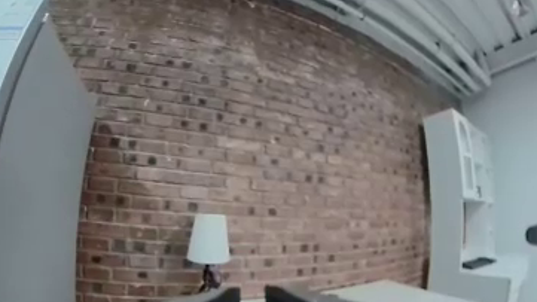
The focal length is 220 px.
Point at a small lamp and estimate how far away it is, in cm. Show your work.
Position in the image: (208, 249)
Edges: (188, 252), (229, 252)
Size in the image = 229 - 188 = 41 px
Real size ≈ 15.2 cm
Depth = focal length * real size / size in the image = 220 * 15.2 / 41 = 81.6 cm
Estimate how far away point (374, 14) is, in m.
1.26
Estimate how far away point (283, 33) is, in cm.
119.2
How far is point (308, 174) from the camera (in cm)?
111.4
